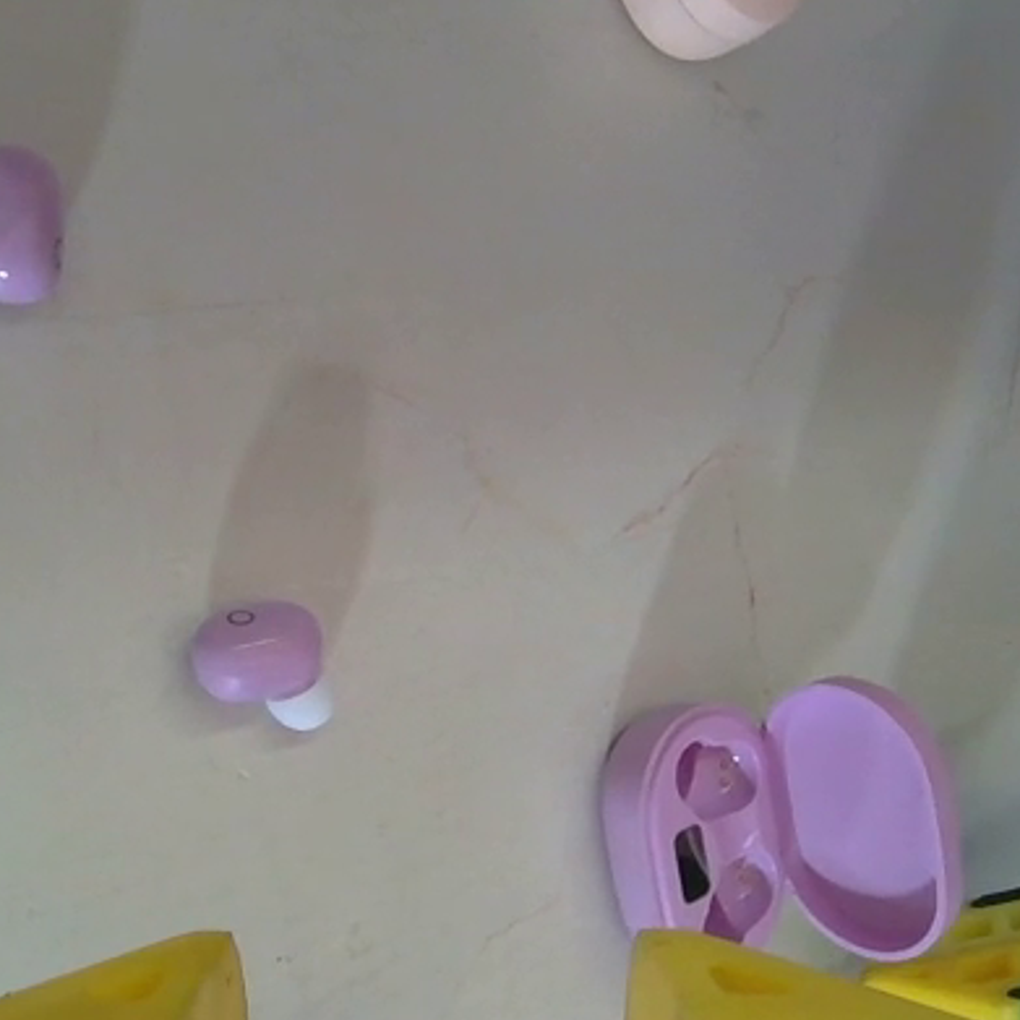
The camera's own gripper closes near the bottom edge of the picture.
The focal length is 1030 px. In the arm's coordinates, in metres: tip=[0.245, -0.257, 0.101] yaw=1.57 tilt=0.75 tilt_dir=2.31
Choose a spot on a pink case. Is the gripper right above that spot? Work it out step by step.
Pink case: pixel (825, 804)
Going straight down, the gripper lands at: (132, 835)
Offset right in the image ≈ 0.143 m
Offset up in the image ≈ -0.007 m (as if seen from straight overhead; perspective puts the point's pixel above the landing spot)
Image right, in the arm's axes = (cos(yaw), sin(yaw)) = (cos(1.57), sin(1.57)) = (0.001, 1.000)
Image up, in the arm's axes = (-sin(yaw), cos(yaw)) = (-1.000, 0.001)
Move = offset right * image right + offset up * image up = 0.143 * (0.001, 1.000) + (-0.007) * (-1.000, 0.001) = (0.007, 0.143) m
New position = tip + move = (0.245, -0.257) + (0.007, 0.143) = (0.252, -0.114) m
Length of the move = sqrt(0.007^2 + 0.143^2) = 0.143 m
Lined up (within 0.02 m)? 0.143 >= 0.02, so no
